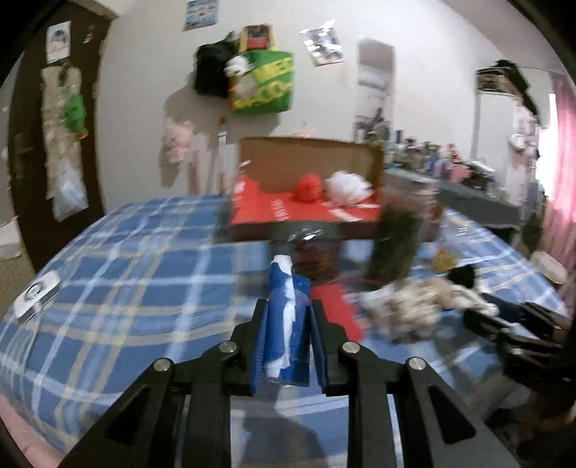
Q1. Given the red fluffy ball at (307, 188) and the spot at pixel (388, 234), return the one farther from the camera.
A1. The red fluffy ball at (307, 188).

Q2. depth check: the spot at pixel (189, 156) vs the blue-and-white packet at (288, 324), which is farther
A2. The spot at pixel (189, 156).

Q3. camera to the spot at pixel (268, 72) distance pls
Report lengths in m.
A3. 0.837m.

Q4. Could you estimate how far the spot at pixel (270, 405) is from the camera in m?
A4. 0.117m.

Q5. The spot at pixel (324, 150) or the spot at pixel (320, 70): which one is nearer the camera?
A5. The spot at pixel (324, 150).

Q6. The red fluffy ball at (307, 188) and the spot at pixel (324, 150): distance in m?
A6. 0.128m.

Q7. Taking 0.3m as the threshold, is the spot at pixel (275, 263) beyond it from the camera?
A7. No.

